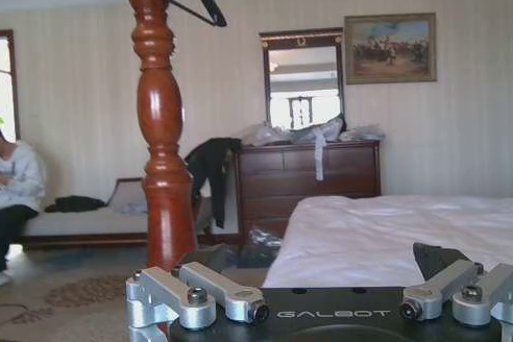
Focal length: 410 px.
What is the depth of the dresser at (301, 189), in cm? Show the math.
Physical size ≈ 114.6 cm
Opposite edges: (237, 193), (380, 186)
Size in pixels = √((380 − 237)² + (193 − 186)²) = 143 px
Depth = focal length × physical size ÷ size in pixels = 410 × 114.6 ÷ 143 = 328.6 cm
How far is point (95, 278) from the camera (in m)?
2.870
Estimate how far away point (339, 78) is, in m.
3.690
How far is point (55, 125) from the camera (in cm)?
388.4
